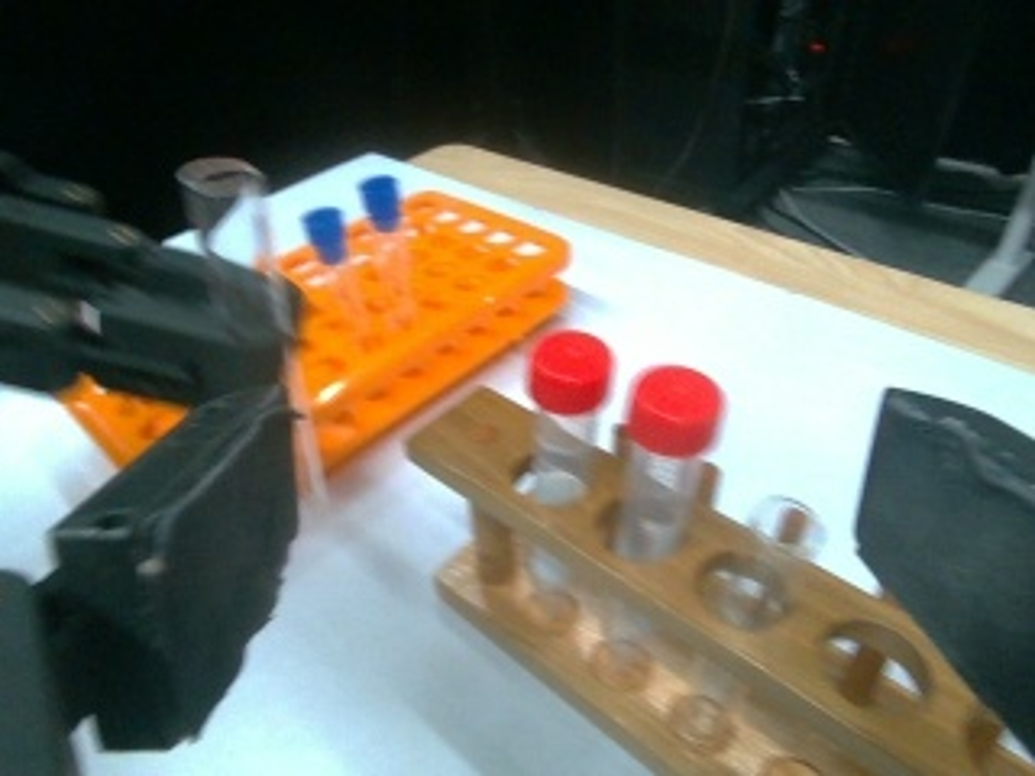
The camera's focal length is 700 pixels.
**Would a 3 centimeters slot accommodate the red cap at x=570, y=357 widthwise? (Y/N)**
Y

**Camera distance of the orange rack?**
37.4 centimeters, roughly.

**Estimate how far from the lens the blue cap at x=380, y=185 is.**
Depth: 28.8 centimeters.

